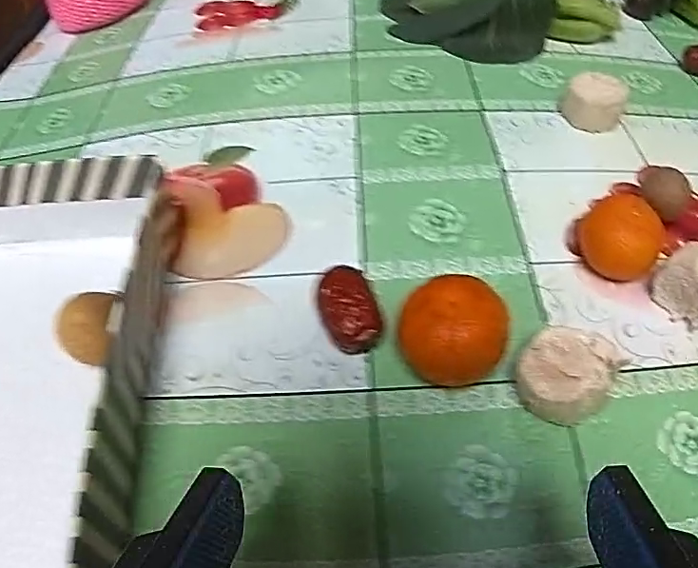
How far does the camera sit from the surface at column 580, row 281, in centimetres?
19.3
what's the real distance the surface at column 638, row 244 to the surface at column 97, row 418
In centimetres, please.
17.1
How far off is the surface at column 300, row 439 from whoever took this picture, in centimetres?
16.4
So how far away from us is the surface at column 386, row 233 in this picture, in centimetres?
21.3
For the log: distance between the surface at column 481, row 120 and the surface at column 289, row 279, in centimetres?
12.0
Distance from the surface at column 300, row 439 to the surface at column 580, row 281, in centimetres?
10.9
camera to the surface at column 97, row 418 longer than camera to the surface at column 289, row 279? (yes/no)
no
